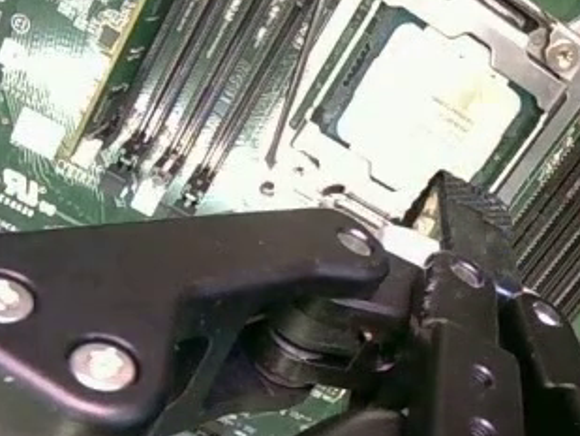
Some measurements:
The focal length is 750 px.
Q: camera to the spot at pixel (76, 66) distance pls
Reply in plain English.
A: The spot at pixel (76, 66) appears at a camera distance of 232 millimeters.
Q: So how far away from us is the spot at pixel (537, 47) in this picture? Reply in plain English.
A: The distance between the lens and the spot at pixel (537, 47) is 211 millimeters.
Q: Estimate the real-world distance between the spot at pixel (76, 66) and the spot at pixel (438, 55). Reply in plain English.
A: Measured point to point, the spot at pixel (76, 66) and the spot at pixel (438, 55) are 106 millimeters apart.
